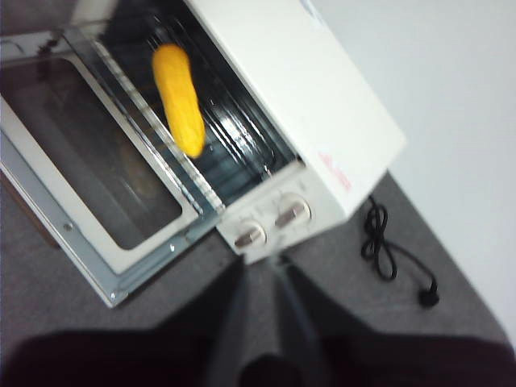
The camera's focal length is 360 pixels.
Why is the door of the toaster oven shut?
The door isn't shut; it is hanging open.

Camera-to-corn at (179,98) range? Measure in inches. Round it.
15 in from the camera.

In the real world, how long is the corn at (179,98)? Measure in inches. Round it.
Maybe 5 in.

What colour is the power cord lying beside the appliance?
Black

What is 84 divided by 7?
84 divided by 7 is 12.

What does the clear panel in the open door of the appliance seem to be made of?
It seems to be made of glass.

